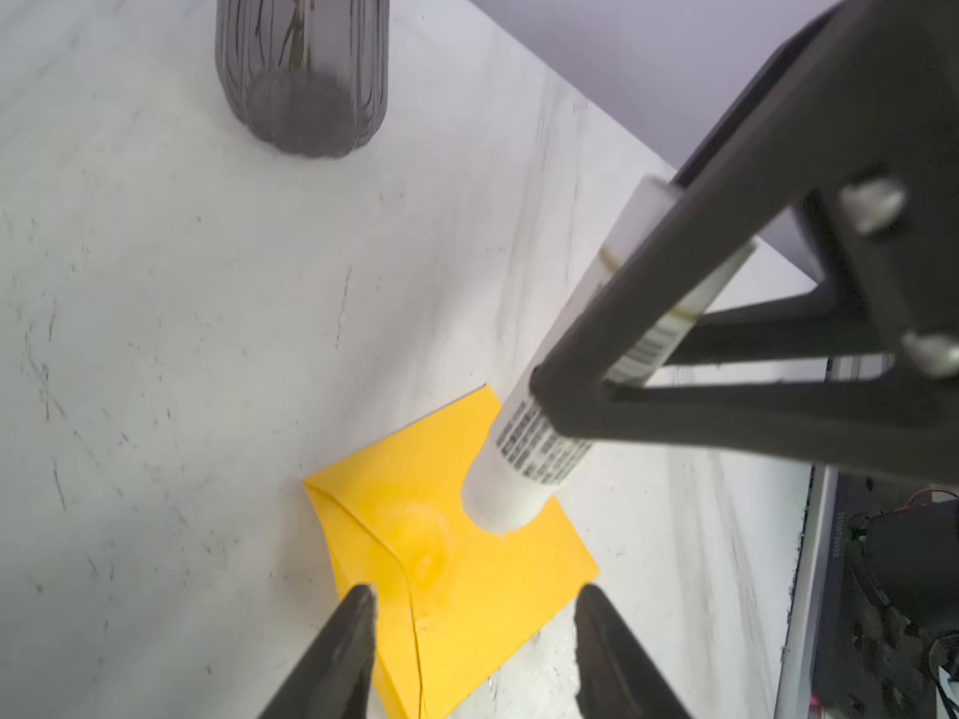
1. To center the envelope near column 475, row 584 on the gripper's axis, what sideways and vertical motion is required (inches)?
0.1 inches left, 3.9 inches down.
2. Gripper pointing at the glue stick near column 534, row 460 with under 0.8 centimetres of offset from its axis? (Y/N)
N
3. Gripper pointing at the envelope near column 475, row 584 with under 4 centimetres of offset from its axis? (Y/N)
N
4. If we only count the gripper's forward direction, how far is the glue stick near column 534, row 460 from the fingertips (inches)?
1.1 inches forward.
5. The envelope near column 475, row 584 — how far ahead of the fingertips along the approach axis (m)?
0.082 metres.
